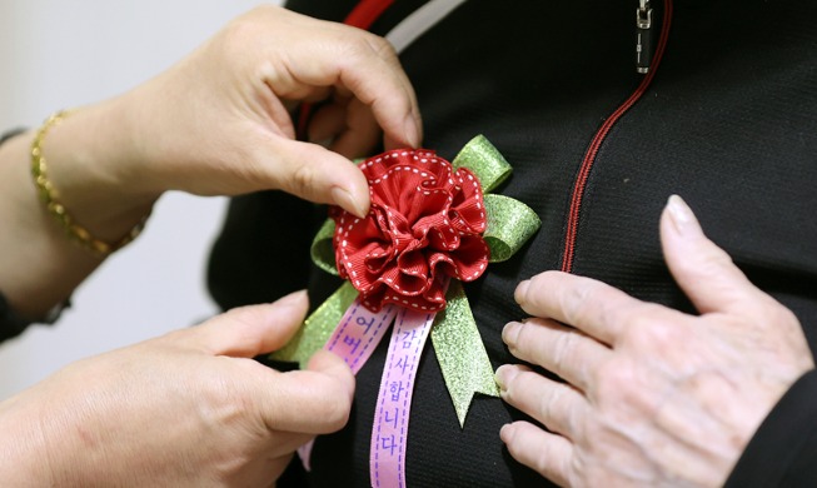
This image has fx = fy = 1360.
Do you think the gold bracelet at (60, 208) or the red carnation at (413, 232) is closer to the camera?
Should be the red carnation.

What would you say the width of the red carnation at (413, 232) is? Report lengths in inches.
2.3 in wide.

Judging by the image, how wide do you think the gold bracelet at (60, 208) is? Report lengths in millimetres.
Close to 57 mm.

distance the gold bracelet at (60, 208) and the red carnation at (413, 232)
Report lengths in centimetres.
Somewhere around 18.6 cm.

